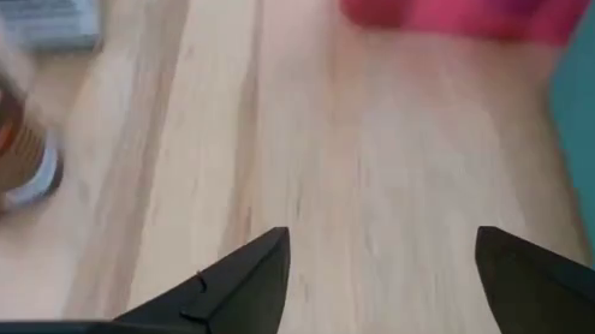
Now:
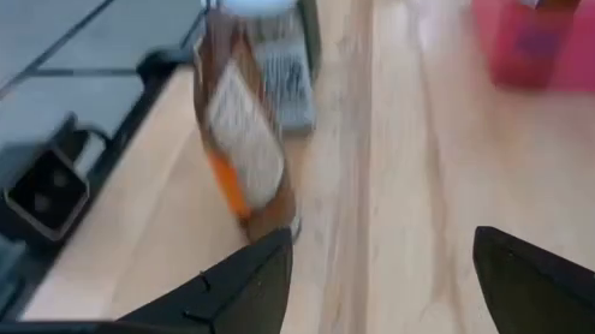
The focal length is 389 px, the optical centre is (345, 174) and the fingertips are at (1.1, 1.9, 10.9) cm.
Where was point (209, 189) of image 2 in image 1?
out of view
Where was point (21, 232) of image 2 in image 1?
out of view
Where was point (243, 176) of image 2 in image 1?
out of view
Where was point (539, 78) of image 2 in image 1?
[390, 12]
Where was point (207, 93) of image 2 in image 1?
out of view
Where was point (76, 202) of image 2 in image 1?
out of view
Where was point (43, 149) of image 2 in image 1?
out of view
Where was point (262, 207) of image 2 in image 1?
out of view
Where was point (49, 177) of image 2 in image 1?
out of view
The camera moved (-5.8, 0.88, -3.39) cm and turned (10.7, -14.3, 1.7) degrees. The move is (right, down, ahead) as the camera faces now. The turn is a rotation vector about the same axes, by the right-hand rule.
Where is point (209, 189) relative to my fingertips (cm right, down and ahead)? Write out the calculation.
Same point in image 1: out of view, so can't triangulate
Depth ≈ 26.3 cm
Right of the camera = (x - centre x) × depth / focal length = (209 - 345) × 26.3 / 389 = -9.2 cm
Down from the camera = (y - centre y) × depth / focal length = (189 - 174) × 26.3 / 389 = 1.0 cm
Offset = (right, down, depth) - fingertips = (-9.2, 1.0, 26.3) - (1.1, 1.9, 10.9) = (-10.3, -0.9, 15.4) cm
Is that point where the fingertips would close? no
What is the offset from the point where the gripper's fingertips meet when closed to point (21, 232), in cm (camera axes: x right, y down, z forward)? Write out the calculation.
Same point in image 1: out of view, so can't triangulate
Depth ≈ 21.6 cm
Right of the camera ≈ -18.3 cm
Down from the camera ≈ 3.2 cm
Offset = (right, down, depth) - fingertips = (-18.3, 3.2, 21.6) - (1.1, 1.9, 10.9) = (-19.4, 1.3, 10.7) cm
Is that point where the fingertips would close? no
